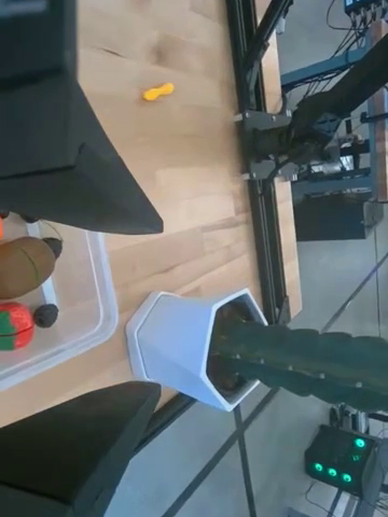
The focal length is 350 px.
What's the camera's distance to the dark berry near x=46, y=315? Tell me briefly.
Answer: I'd estimate 0.35m.
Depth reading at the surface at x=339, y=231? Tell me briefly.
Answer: The camera is 2.51m from the surface at x=339, y=231.
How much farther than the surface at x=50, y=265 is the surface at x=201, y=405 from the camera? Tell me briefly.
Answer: 1.61m.
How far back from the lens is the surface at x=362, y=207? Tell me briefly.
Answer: Looks like 2.36m.
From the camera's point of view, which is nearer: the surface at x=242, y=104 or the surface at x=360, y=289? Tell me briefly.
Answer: That's the surface at x=242, y=104.
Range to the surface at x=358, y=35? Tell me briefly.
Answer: Estimated at 1.70m.
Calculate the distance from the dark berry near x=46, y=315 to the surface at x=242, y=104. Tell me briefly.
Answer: About 0.51m.
